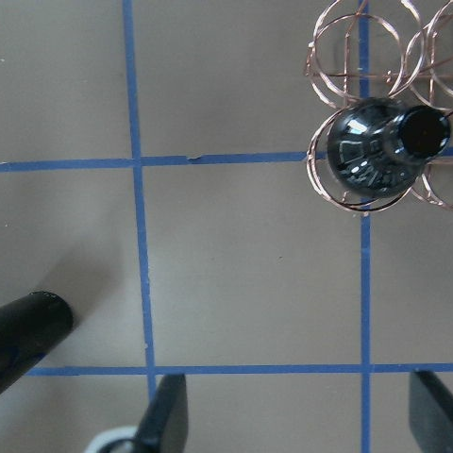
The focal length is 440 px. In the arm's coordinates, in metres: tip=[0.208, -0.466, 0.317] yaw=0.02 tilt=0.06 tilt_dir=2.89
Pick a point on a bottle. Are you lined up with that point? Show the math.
Bottle: pixel (384, 141)
Where the gripper would land: (291, 256)
Gap right in the image ≈ 0.048 m
Gap up in the image ≈ 0.097 m
Image right, in the arm's axes = (cos(yaw), sin(yaw)) = (cos(0.02), sin(0.02)) = (1.000, 0.020)
Image up, in the arm's axes = (-sin(yaw), cos(yaw)) = (-0.020, 1.000)
Move = gap right · image right + gap up · image up = 0.048 · (1.000, 0.020) + 0.097 · (-0.020, 1.000) = (0.046, 0.098) m
New position = tip + move = (0.208, -0.466) + (0.046, 0.098) = (0.254, -0.368) m
Length of the move = √(0.046² + 0.098²) = 0.108 m
Lined up (within 0.02 m)? 0.108 ≥ 0.02, so no
